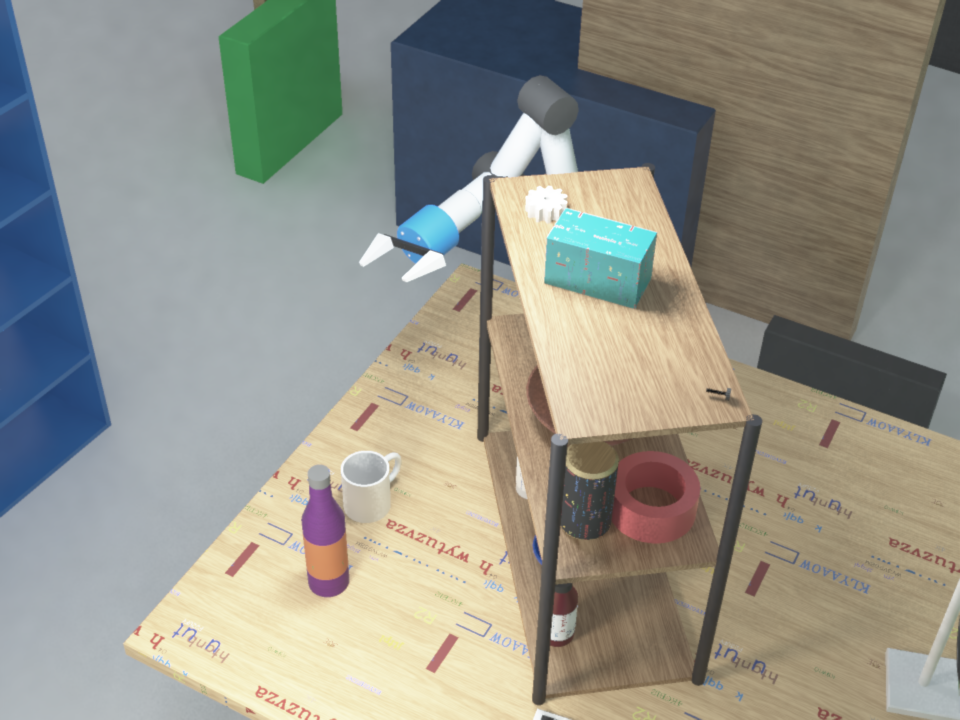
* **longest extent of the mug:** 11 centimeters
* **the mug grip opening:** 7 centimeters
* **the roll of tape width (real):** 10 centimeters
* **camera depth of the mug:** 201 centimeters
